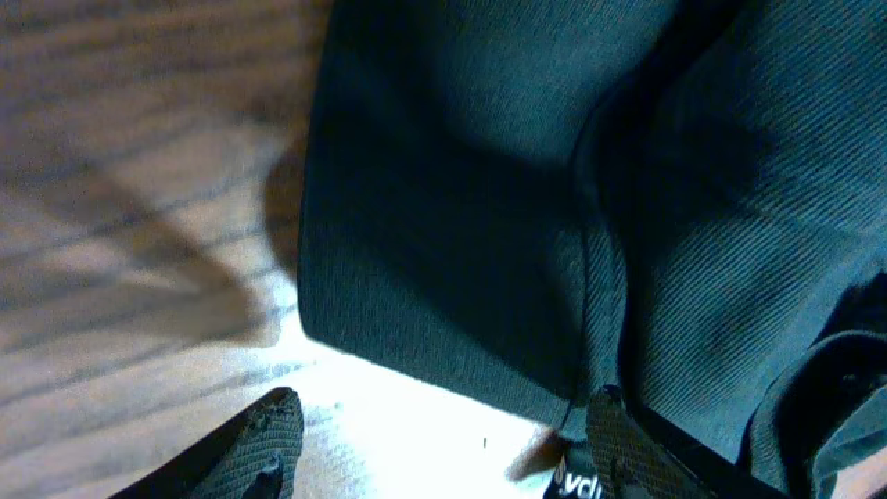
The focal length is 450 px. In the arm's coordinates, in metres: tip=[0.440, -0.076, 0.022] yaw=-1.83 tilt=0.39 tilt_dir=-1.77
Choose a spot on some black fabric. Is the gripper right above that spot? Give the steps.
Black fabric: at (596, 198)
Spot straight below the gripper: (426, 378)
Offset right in the picture ≈ 0.045 m
Offset up in the picture ≈ 0.037 m
Picture right, in the arm's axes = (cos(yaw), sin(yaw)) = (cos(-1.83), sin(-1.83)) = (-0.256, -0.967)
Picture up, in the arm's axes = (-sin(yaw), cos(yaw)) = (0.967, -0.256)
Move = offset right · picture right + offset up · picture up = 0.045 · (-0.256, -0.967) + 0.037 · (0.967, -0.256) = (0.024, -0.053) m
New position = tip + move = (0.440, -0.076) + (0.024, -0.053) = (0.464, -0.129) m
Length of the move = √(0.024² + (-0.053)²) = 0.058 m
Lined up (within 0.02 m)? 0.058 ≥ 0.02, so no
